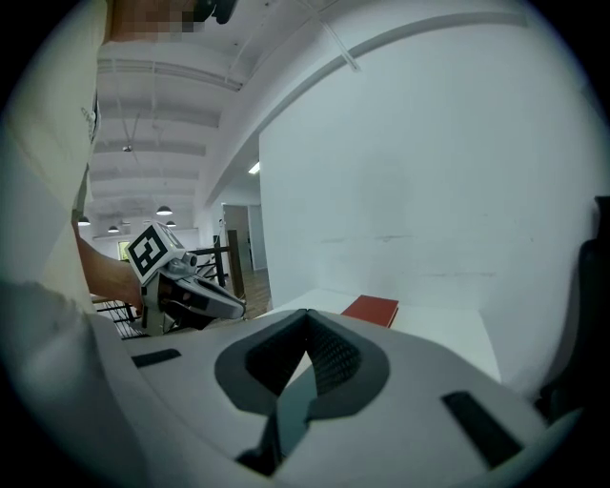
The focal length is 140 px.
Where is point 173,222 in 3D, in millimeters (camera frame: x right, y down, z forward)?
(-5079, -801, 4399)

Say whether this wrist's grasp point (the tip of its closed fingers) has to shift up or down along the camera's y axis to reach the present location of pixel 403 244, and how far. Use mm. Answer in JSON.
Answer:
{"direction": "up", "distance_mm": 48}

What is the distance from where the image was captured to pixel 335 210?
0.706 metres

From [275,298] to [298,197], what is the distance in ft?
2.824

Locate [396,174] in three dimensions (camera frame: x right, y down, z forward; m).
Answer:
(0.358, -0.271, 0.485)

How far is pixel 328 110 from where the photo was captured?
0.643 metres

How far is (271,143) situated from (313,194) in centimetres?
69.2

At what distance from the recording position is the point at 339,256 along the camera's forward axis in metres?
0.718

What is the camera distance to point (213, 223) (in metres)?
4.001

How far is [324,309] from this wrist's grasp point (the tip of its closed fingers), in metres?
0.548

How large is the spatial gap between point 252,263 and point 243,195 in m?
2.351

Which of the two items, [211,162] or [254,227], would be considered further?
[254,227]

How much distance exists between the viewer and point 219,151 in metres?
1.992

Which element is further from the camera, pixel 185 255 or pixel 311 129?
pixel 311 129

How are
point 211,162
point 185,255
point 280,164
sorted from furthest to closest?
1. point 211,162
2. point 280,164
3. point 185,255

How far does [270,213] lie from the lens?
112.6 cm

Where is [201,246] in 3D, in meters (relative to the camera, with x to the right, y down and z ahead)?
(-4.037, 0.121, 4.898)

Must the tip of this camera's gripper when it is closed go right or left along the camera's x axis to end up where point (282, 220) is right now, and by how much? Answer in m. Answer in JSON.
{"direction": "left", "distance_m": 0.157}

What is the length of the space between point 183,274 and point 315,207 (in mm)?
703

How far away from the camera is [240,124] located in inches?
53.61

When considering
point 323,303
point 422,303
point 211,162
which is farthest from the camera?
point 211,162

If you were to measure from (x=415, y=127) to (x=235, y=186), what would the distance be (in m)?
4.949

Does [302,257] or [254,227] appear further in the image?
[254,227]

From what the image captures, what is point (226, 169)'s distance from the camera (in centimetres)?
175.6

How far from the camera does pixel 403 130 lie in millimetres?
424

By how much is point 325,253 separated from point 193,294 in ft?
2.191

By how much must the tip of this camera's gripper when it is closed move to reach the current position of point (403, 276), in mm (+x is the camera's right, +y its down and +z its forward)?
(400, 82, 400)
